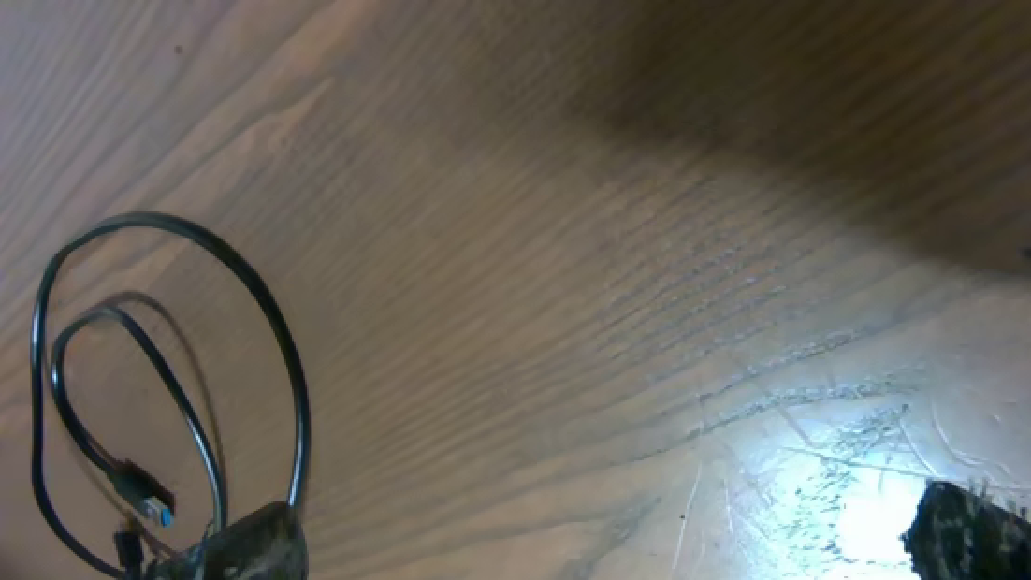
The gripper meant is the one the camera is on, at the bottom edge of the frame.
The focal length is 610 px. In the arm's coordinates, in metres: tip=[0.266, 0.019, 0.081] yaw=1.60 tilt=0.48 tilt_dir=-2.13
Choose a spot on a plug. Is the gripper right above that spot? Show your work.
Plug: at (145, 494)
Spot straight below the gripper: (717, 405)
Gap right in the image: about -0.295 m
Gap up in the image: about -0.085 m
Image right, in the arm's axes = (cos(yaw), sin(yaw)) = (cos(1.60), sin(1.60)) = (-0.029, 1.000)
Image up, in the arm's axes = (-sin(yaw), cos(yaw)) = (-1.000, -0.029)
Move = gap right * image right + gap up * image up = -0.295 * (-0.029, 1.000) + (-0.085) * (-1.000, -0.029) = (0.094, -0.293) m
New position = tip + move = (0.266, 0.019) + (0.094, -0.293) = (0.360, -0.274) m
Length of the move = sqrt(0.094^2 + (-0.293)^2) = 0.308 m
Lined up (within 0.02 m)? 0.308 >= 0.02, so no
